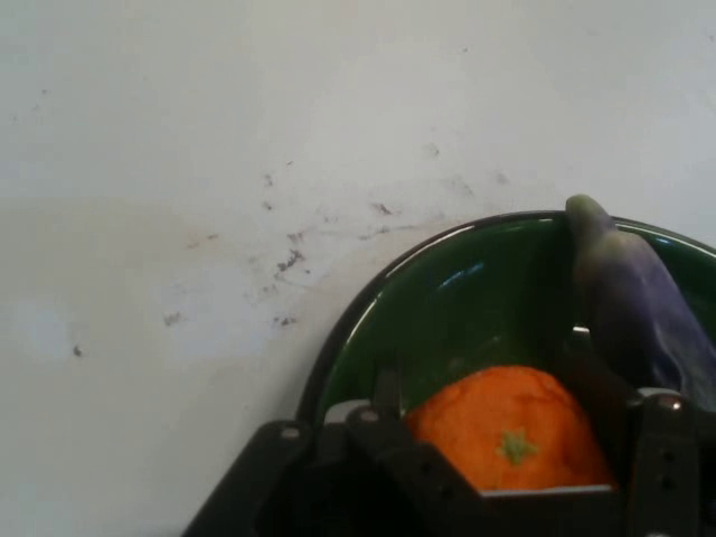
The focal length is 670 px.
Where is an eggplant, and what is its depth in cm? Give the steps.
Location: (644, 329)
Edge pixels: (591, 335), (676, 284)
Span in pixels = √((676 - 591)² + (335 - 284)²) = 99 px
Physical span ≈ 3.2 cm
Distance from the camera = focal length × physical span / span in pixels = 670 × 3.2 / 99 = 21.7 cm
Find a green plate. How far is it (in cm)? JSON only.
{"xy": [478, 297], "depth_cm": 24.7}
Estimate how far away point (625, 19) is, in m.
0.423
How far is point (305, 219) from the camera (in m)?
0.269
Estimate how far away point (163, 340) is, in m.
0.224
